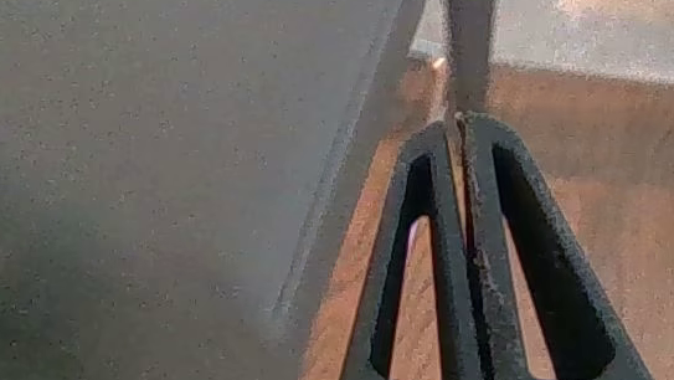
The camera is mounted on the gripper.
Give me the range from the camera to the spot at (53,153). 28.1 cm
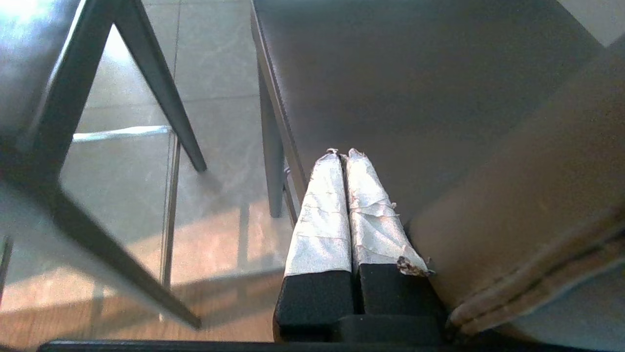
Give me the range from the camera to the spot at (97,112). 103.6 cm
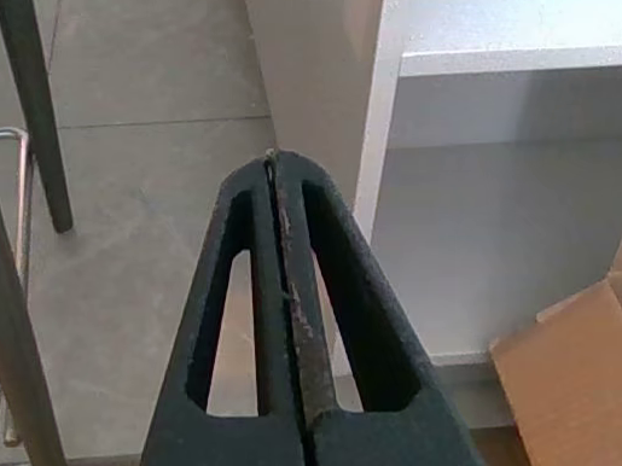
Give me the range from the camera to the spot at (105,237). 107.9 cm
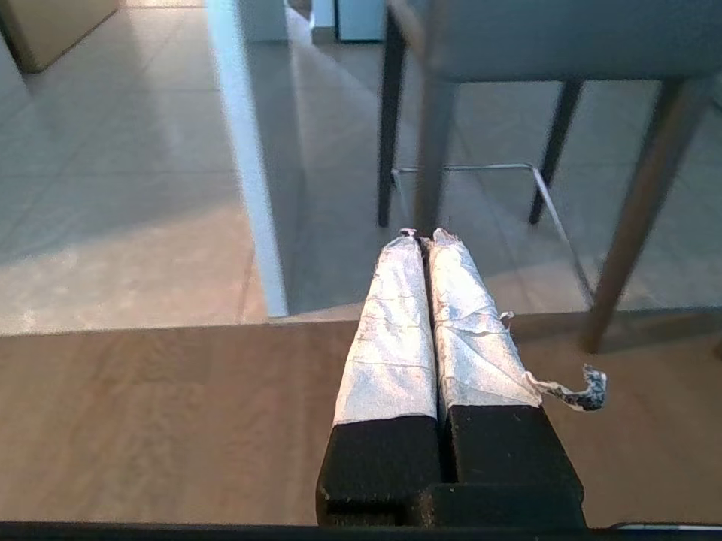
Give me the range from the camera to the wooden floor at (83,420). 85.3 cm
